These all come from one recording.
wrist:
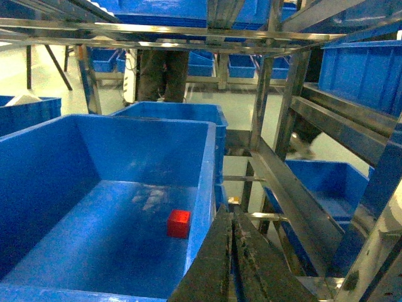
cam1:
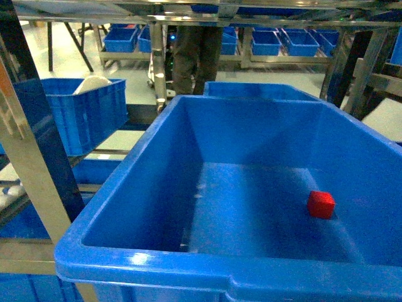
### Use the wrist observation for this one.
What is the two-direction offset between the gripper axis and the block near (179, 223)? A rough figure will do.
Left by 2 in, down by 10 in

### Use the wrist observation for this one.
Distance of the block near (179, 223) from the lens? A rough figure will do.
18 in

